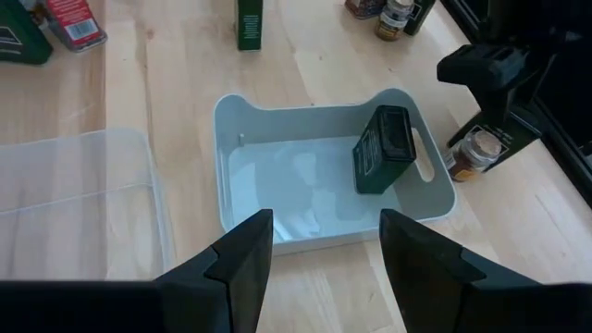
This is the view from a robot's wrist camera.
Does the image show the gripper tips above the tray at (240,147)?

No.

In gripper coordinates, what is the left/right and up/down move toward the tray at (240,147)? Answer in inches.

Left by 3.0 inches, down by 1.6 inches.

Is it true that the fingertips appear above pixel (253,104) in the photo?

No.

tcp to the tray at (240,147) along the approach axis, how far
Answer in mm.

223 millimetres.

